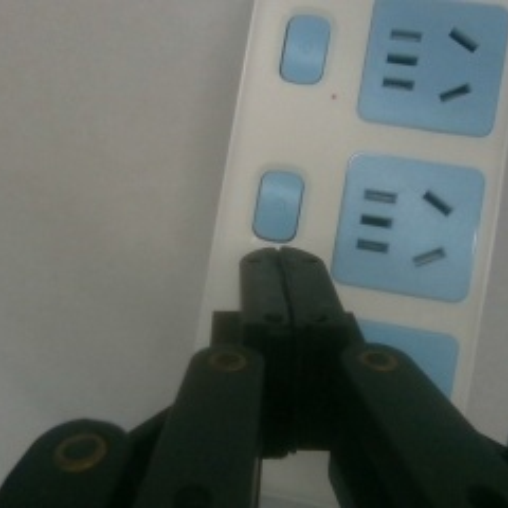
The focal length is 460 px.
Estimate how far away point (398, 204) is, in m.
0.12
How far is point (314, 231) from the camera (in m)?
0.12
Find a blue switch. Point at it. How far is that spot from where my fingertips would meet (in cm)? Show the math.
Where the fingertips would meet: pixel (272, 280), depth ≈ 11.2 cm
Blue switch: pixel (307, 39), depth ≈ 12.0 cm
Ahead = object depth - fingertip depth = 12.0 - 11.2 = 0.8 cm
Right of the fingertips ≈ 1.0 cm
Down from the fingertips ≈ -6.3 cm
Total distance = sqrt(ahead^2 + right^2 + down^2) = sqrt(0.8^2 + 1.0^2 + (-6.3)^2) = 6.4 cm
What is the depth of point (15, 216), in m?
0.16
